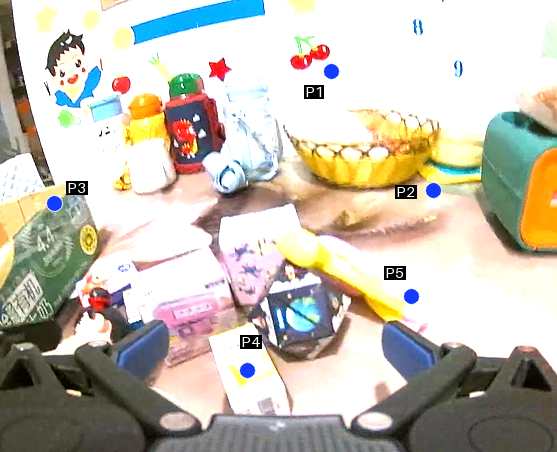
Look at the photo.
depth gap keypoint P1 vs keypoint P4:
0.397 m
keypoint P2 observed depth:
0.468 m
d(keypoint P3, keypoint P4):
0.300 m
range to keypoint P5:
0.242 m
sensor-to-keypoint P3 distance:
0.329 m
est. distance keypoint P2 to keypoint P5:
0.283 m
